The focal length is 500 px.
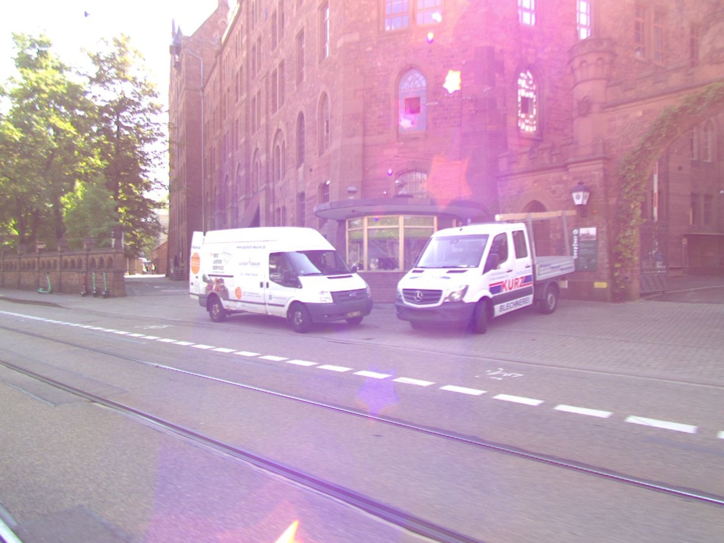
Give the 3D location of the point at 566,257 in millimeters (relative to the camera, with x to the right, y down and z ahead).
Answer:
(5635, -359, 13879)

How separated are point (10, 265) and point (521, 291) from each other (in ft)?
115

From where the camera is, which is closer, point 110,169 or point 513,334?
point 513,334

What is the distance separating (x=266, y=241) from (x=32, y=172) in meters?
34.2

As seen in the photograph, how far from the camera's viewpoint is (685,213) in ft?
74.7

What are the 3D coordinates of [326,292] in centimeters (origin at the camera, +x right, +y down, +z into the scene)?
(-81, 45, 1131)

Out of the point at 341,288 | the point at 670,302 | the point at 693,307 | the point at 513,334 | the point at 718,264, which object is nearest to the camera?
the point at 513,334

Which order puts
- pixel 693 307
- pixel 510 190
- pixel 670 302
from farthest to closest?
pixel 510 190
pixel 670 302
pixel 693 307

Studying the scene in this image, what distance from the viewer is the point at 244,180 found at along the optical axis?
3400 centimetres

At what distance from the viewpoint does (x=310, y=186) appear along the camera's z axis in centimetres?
2265

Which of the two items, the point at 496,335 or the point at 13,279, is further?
the point at 13,279

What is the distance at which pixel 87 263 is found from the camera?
82.9 feet

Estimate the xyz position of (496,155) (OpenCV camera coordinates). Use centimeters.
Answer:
(466, -391, 1735)

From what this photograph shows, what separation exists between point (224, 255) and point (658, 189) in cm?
1380

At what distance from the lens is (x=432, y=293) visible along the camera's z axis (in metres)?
10.5

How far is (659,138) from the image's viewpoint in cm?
1355

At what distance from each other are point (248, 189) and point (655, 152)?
2584cm

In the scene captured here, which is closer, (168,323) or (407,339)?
(407,339)

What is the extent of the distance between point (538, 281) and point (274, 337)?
6.40 m

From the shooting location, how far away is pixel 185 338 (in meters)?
10.9

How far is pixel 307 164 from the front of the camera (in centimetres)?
2288

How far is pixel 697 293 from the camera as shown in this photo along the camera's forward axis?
50.8 feet

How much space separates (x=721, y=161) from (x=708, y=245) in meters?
3.95
